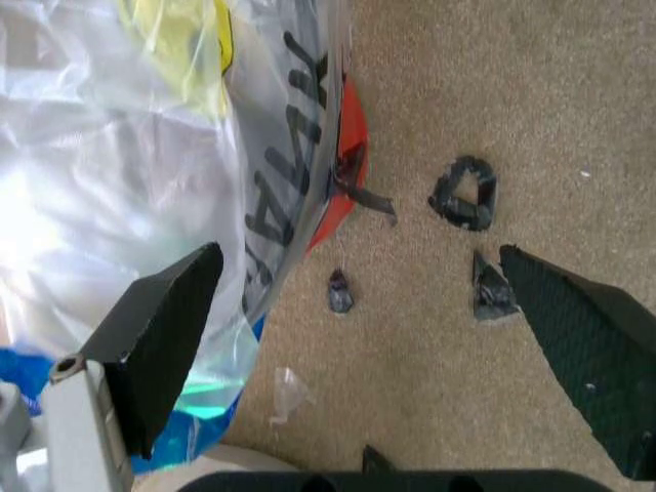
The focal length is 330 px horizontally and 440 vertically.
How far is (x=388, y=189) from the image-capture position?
0.393 m

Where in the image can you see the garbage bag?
(122,144)

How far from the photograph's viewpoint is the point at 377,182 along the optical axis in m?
0.396

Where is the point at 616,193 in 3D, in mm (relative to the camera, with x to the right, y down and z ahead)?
(284, -40, 320)

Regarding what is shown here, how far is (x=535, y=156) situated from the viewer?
34.2 cm

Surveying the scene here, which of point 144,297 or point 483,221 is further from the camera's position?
point 483,221

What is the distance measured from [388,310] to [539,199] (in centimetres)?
18.3

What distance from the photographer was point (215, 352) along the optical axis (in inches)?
6.02

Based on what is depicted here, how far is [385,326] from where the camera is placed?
1.332ft

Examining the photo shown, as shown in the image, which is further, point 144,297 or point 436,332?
point 436,332

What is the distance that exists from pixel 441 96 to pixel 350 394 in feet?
0.945

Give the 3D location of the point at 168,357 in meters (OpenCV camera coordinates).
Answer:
(-0.041, 0.021, 0.087)

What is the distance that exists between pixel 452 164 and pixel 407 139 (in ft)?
0.177

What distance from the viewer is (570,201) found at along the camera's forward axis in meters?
0.334

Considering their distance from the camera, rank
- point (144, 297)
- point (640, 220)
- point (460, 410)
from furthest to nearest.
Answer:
point (460, 410) → point (640, 220) → point (144, 297)

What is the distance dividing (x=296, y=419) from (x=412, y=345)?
17.5 centimetres

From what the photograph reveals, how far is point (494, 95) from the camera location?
0.350 m

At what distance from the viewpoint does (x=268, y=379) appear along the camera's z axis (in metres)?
0.461
